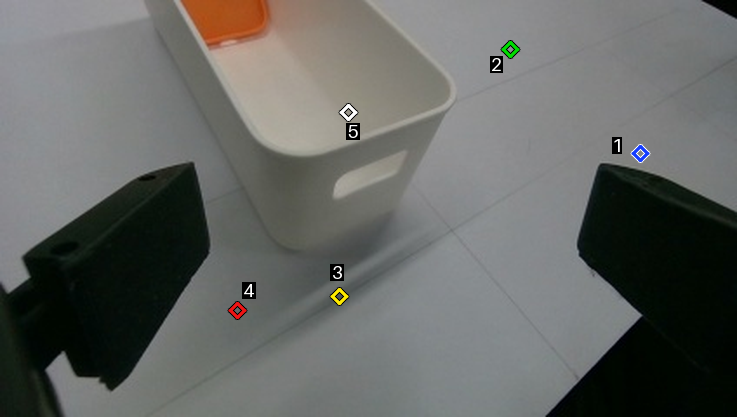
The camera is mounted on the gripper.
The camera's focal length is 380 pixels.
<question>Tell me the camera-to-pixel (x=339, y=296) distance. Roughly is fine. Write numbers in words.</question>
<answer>Twenty-one centimetres</answer>
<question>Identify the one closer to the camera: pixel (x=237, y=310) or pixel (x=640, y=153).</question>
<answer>Pixel (x=237, y=310)</answer>
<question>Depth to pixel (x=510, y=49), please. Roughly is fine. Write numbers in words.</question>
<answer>Thirty-seven centimetres</answer>
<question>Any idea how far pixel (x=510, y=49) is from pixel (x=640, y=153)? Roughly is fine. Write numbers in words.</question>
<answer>Fifteen centimetres</answer>
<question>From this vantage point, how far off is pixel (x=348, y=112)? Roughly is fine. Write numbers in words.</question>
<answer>Twenty-seven centimetres</answer>
